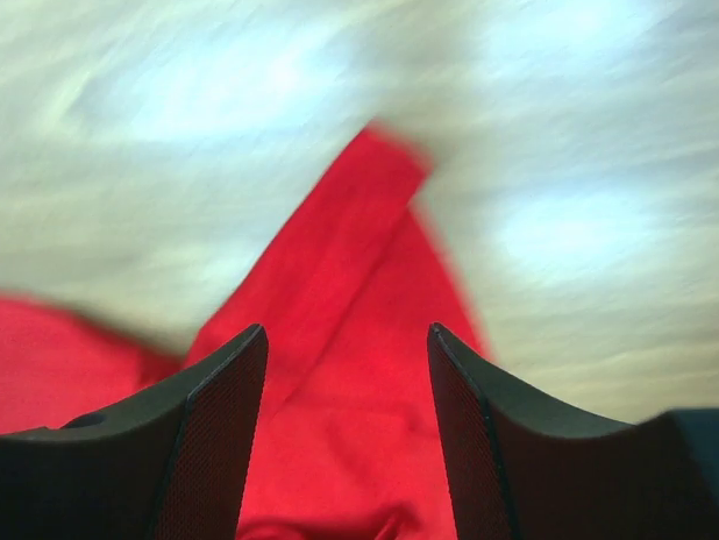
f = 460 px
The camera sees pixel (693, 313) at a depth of 0.201 metres.
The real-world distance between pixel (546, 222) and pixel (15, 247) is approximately 0.266 metres.
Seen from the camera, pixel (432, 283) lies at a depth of 0.213 metres.
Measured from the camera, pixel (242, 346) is 0.123 metres away.
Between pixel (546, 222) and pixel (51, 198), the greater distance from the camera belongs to pixel (51, 198).
